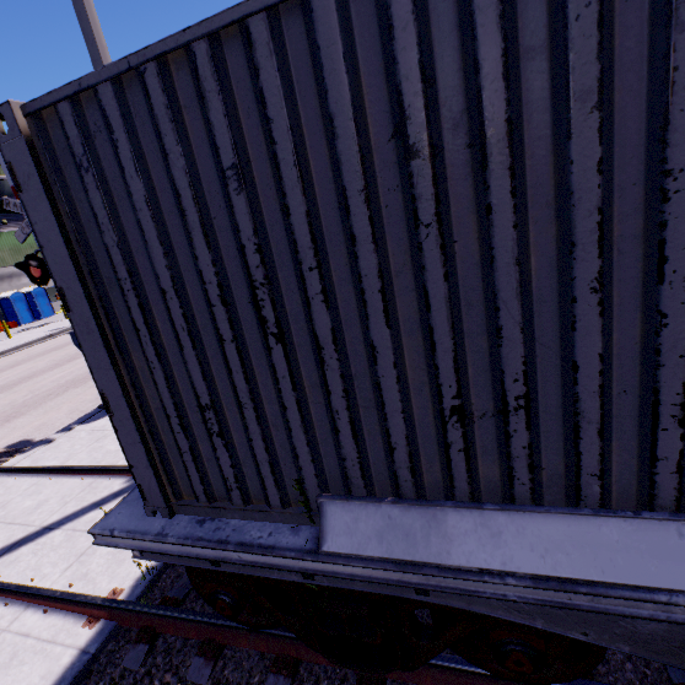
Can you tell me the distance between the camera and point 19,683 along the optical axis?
10.9 ft

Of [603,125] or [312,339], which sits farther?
[312,339]

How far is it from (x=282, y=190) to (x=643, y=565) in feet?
7.43

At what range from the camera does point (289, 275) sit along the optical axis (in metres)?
1.93

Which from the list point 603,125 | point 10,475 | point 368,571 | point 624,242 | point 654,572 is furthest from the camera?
point 10,475

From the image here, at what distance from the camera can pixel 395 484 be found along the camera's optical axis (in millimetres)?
2157

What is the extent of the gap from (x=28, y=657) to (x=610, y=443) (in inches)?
199

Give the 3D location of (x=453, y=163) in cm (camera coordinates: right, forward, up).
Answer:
(44, 157, 71)

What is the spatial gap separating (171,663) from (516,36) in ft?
15.6

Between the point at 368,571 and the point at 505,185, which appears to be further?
the point at 368,571

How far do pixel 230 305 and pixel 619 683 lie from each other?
3453 millimetres

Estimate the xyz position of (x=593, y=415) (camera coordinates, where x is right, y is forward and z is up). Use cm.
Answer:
(107, 174, -31)

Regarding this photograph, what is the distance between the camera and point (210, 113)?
172cm

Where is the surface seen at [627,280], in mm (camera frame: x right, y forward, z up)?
(1091, 1559, 238)

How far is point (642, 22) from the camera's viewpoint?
130 cm

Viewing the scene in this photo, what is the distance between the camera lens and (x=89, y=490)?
19.7 feet

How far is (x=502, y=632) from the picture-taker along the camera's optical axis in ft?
7.49

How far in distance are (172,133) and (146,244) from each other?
1.91 ft

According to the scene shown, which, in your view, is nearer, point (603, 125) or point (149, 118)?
point (603, 125)

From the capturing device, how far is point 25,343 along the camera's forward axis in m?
21.9

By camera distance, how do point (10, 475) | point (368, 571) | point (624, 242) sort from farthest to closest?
point (10, 475) > point (368, 571) > point (624, 242)

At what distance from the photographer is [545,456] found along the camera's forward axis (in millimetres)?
1899

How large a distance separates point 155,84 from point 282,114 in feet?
2.12
